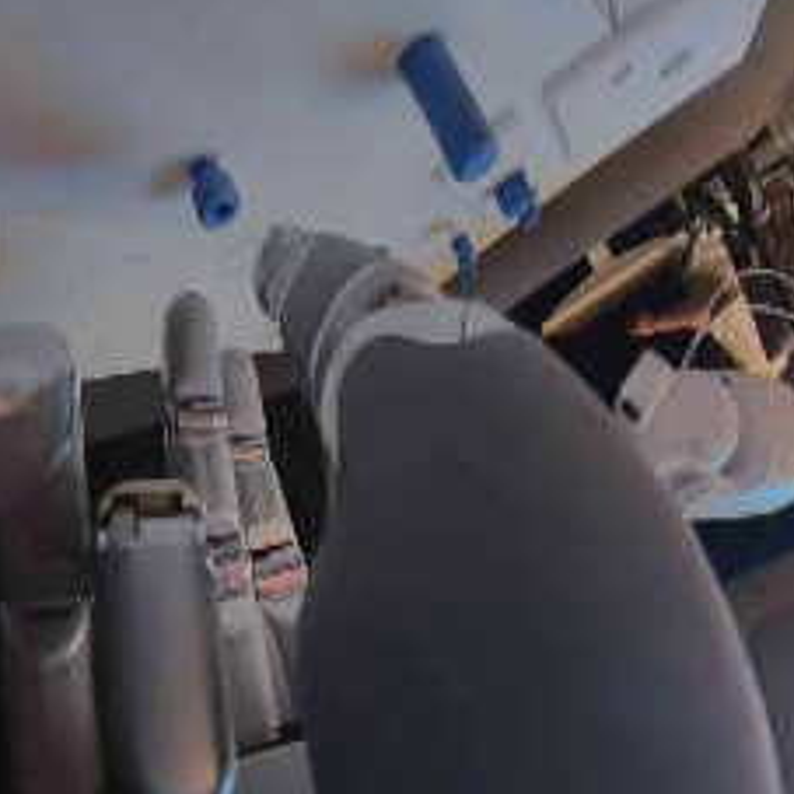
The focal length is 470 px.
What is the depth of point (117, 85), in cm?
9.1
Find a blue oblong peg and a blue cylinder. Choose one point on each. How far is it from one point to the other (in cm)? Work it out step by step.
Blue oblong peg: pixel (215, 190), depth ≈ 12.1 cm
Blue cylinder: pixel (445, 103), depth ≈ 12.1 cm
Offset in the image plane ≈ 6.9 cm
Depth offset = 12.1 - 12.1 = 0.0 cm
Total distance = √(offset in the image plane² + depth offset²) = √(6.9² + 0.0²) = 6.9 cm
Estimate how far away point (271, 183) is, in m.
0.162
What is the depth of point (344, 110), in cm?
14.3
